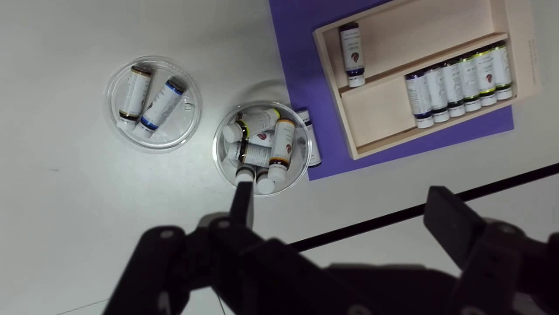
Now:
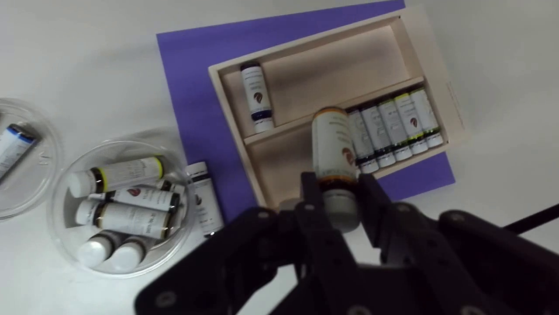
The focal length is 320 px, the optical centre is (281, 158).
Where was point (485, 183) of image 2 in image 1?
[541, 130]
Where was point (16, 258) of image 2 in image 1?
[177, 175]
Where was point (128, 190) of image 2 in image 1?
[258, 134]
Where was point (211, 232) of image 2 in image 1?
[313, 164]
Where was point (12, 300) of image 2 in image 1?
[177, 202]
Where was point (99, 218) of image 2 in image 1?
[243, 156]
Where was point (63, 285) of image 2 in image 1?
[208, 194]
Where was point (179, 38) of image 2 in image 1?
out of view
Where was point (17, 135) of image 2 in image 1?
[174, 90]
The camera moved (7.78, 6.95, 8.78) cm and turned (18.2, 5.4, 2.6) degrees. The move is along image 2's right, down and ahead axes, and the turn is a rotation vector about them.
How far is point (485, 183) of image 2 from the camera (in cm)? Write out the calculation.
In image 1: (541, 130)
Lens distortion: small
Without the rotation = (541, 130) rotated by (-18.2, -5.4, -2.6) degrees = (499, 221)
Parallax in y = 221 - 183 = 38 px
Pixels from centre = 221 - 158 = 63 px
Depth = (focal length * move down - pixels from centre * move ahead) / parallax = (320 * 6.95 - 63 * 8.78) / 38 = (2224 - 553.14) / 38 = 1670.86 / 38 = 44.0 cm
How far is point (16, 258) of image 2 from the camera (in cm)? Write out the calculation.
In image 1: (177, 175)
Lens distortion: small
Without the rotation = (177, 175) rotated by (-18.2, -5.4, -2.6) degrees = (136, 291)
Parallax in x = 136 - 16 = 120 px
Pixels from centre = 136 - 281 = -145 px
Depth = (focal length * move right - pixels from centre * move ahead) / parallax = (320 * 7.78 - (-145) * 8.78) / 120 = (2489.6 - (-1273.1)) / 120 = 3762.7 / 120 = 31.4 cm
